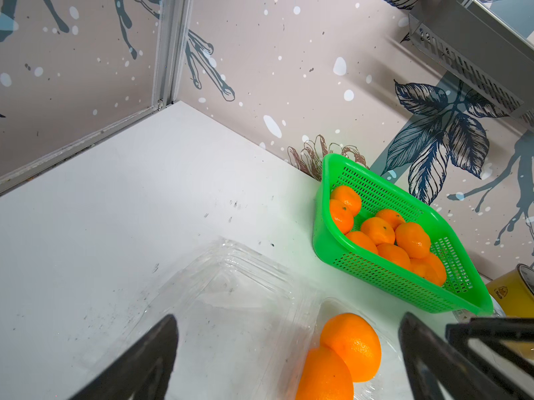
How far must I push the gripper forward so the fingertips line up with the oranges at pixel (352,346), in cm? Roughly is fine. approx. 10 centimetres
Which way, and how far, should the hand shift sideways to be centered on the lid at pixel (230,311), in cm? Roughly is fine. 7 centimetres left
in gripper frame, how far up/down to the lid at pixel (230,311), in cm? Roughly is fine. 17 centimetres down
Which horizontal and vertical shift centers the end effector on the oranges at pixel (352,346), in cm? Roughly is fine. 8 centimetres right, 18 centimetres down
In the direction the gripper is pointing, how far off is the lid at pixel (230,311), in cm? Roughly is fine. approx. 13 centimetres
